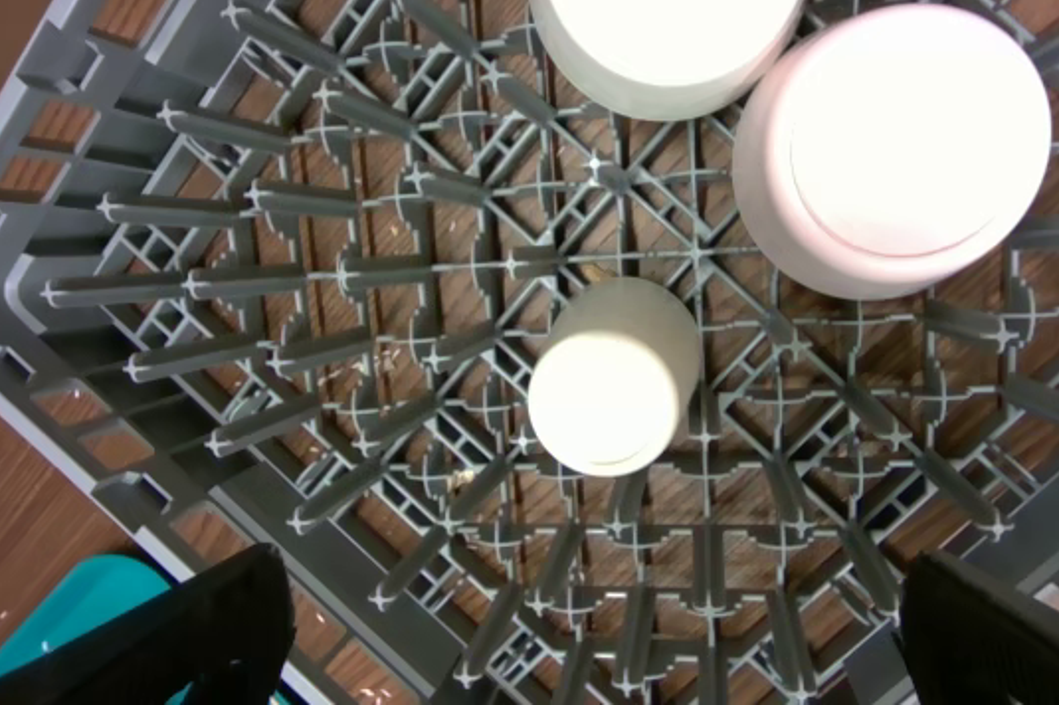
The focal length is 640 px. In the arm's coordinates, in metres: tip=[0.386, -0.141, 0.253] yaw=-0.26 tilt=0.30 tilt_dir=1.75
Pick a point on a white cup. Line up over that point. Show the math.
White cup: pixel (897, 127)
Spot straight below the gripper: (648, 382)
Gap right in the picture ≈ 0.085 m
Gap up in the picture ≈ 0.091 m
Picture right, in the arm's axes = (cos(yaw), sin(yaw)) = (cos(-0.26), sin(-0.26)) = (0.966, -0.257)
Picture up, in the arm's axes = (-sin(yaw), cos(yaw)) = (0.257, 0.966)
Move = gap right × picture right + gap up × picture up = 0.085 × (0.966, -0.257) + 0.091 × (0.257, 0.966) = (0.105, 0.066) m
New position = tip + move = (0.386, -0.141) + (0.105, 0.066) = (0.491, -0.075) m
Length of the move = √(0.105² + 0.066²) = 0.124 m
Lined up before the move (within 0.02 m)? 0.124 ≥ 0.02, so no
